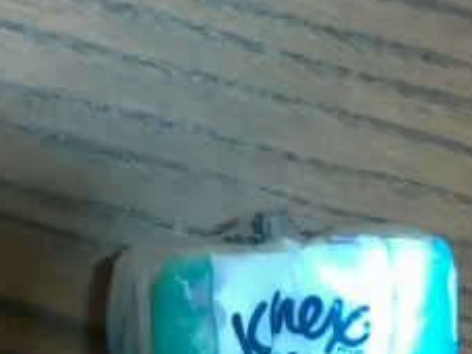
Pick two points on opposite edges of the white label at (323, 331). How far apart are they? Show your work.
True size ≈ 2.3 cm
Edge pixels: (217, 342), (392, 324)
Apparent size = √((392 − 217)² + (342 − 324)²) = 176 px
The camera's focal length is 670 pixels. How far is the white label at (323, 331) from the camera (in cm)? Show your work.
Depth = focal length × true size / apparent size = 670 × 2.3 / 176 = 8.8 cm
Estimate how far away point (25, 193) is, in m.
0.103
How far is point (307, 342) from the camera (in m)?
0.084
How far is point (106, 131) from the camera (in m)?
0.106
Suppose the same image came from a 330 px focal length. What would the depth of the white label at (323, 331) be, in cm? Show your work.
Depth = focal length × true size / apparent size = 330 × 2.3 / 176 = 4.3 cm
